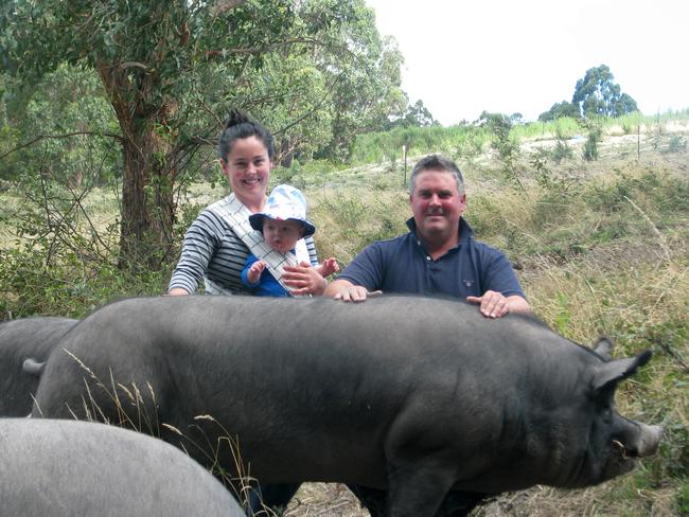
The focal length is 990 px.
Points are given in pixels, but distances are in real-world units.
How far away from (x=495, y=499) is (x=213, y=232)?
196 centimetres

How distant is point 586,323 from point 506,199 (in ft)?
20.7

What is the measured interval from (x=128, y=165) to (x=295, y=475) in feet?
24.6

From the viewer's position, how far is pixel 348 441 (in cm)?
427

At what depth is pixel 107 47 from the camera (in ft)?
30.1

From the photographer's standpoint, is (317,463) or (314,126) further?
(314,126)

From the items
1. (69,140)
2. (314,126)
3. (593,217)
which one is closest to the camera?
(593,217)

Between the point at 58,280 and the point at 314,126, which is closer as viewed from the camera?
the point at 58,280

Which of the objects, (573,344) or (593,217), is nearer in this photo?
(573,344)

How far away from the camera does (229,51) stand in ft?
36.4

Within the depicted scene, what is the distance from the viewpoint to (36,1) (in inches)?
384

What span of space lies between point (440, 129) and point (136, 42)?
2832cm

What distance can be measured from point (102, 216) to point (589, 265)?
9.47 metres

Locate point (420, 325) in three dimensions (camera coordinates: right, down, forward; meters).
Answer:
(0.33, 0.29, 4.28)

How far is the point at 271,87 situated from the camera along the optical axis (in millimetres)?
12664

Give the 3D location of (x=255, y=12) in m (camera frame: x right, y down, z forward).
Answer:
(-1.04, -2.90, 11.64)

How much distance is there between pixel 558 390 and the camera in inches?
166

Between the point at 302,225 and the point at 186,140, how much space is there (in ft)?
21.2

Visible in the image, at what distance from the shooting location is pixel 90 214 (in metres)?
14.8

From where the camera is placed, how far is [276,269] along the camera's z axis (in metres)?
4.89

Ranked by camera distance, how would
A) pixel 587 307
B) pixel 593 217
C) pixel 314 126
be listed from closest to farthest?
pixel 587 307
pixel 593 217
pixel 314 126

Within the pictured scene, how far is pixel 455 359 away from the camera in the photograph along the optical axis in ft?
13.6

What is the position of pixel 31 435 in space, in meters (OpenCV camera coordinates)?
(-0.84, 0.47, 2.64)
